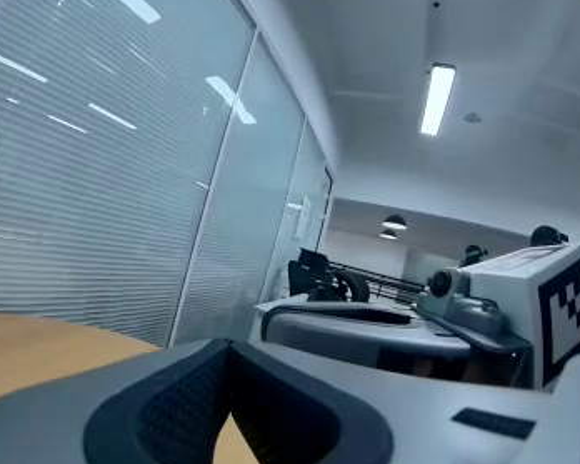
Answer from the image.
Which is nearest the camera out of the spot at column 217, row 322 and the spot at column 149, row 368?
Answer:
spot at column 149, row 368
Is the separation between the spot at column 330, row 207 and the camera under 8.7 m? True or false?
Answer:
true
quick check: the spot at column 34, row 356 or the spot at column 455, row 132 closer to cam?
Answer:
spot at column 34, row 356
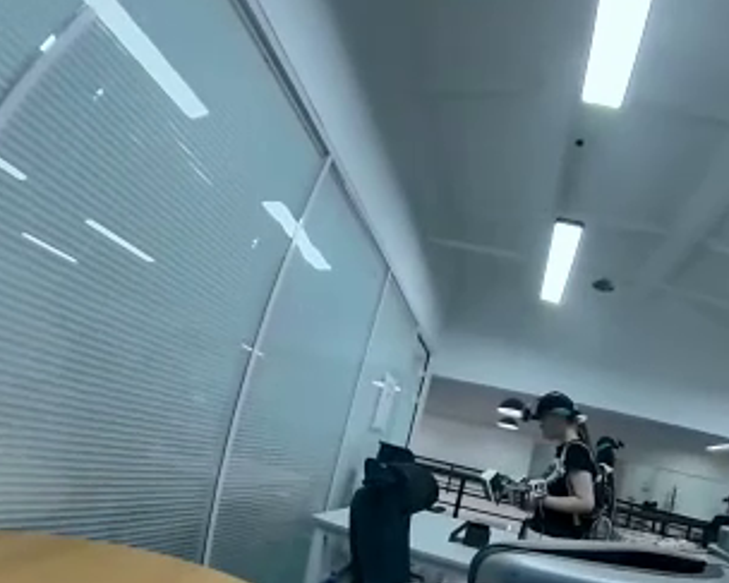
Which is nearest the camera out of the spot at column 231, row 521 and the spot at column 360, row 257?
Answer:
spot at column 231, row 521
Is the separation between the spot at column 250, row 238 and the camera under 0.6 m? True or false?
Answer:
false
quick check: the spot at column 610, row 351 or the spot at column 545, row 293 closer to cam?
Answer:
spot at column 545, row 293
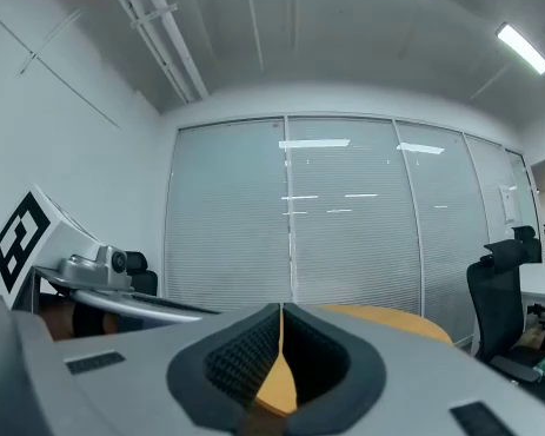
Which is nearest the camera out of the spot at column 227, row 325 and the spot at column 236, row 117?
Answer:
spot at column 227, row 325
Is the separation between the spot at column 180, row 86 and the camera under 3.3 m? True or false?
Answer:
true
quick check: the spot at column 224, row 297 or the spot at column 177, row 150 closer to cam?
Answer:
spot at column 224, row 297
